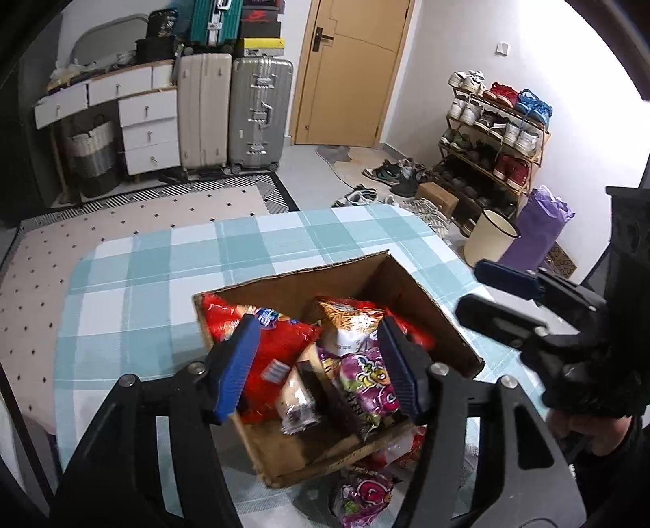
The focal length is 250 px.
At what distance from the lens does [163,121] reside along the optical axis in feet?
4.007

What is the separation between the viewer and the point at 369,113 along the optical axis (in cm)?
227.6

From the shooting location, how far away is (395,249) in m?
0.550

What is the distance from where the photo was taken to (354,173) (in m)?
1.979

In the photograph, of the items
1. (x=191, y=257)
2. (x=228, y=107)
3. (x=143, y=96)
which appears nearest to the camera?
(x=191, y=257)

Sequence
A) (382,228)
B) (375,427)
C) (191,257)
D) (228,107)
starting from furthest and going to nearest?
1. (228,107)
2. (382,228)
3. (191,257)
4. (375,427)

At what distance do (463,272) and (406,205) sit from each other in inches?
48.77

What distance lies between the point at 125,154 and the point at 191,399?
189.6 cm

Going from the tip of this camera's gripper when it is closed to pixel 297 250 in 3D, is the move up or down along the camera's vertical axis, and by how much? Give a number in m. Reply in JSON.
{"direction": "up", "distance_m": 0.057}

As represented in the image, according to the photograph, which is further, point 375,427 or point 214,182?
point 214,182

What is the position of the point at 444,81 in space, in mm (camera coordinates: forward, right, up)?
(1699, 1167, 1692)

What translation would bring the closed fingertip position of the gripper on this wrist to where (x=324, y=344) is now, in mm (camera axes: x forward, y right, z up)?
(130, 5, -53)

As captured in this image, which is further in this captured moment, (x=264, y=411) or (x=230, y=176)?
(x=230, y=176)

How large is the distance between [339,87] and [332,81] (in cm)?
9.2

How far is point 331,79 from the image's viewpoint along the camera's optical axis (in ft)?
6.120

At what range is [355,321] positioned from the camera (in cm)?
26.8

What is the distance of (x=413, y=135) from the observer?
2247 millimetres

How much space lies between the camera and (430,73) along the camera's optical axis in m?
1.788

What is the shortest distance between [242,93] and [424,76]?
1.811 metres

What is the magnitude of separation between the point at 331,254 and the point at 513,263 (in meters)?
1.737

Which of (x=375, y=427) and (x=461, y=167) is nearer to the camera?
(x=375, y=427)

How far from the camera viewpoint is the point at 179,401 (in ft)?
0.197

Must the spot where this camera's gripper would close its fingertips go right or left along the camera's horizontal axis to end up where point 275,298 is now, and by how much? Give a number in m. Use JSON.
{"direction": "left", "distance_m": 0.045}

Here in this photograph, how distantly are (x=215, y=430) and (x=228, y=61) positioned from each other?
1.790 meters

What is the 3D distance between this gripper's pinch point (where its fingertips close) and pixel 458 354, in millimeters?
184

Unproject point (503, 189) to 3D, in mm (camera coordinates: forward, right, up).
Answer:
(1572, 1479, 588)

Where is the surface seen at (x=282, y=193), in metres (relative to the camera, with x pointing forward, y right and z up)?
(1.664, -0.254, 0.469)
